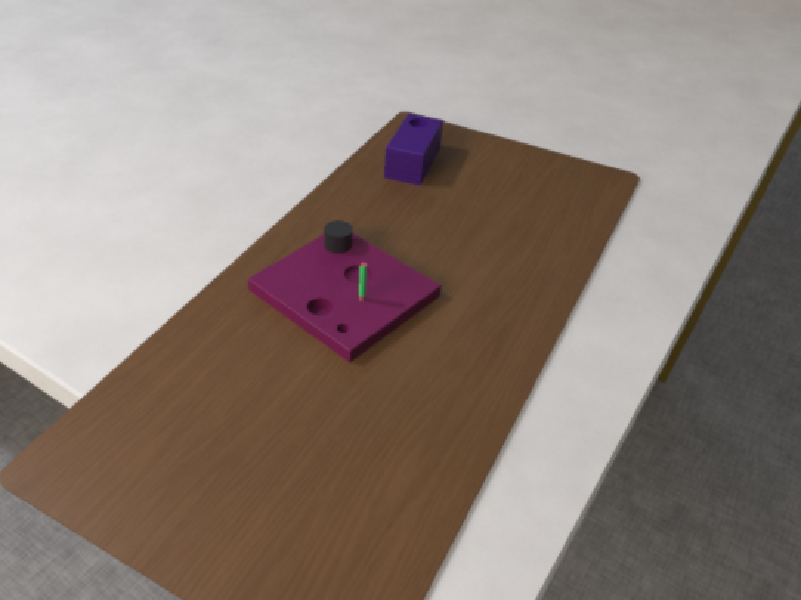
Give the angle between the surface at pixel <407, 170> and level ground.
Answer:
90 deg
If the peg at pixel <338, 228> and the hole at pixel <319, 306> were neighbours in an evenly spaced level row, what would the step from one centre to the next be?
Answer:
7cm
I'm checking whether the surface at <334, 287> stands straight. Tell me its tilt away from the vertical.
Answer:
90 deg
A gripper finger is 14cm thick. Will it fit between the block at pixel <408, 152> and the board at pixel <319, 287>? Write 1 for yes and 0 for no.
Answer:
0
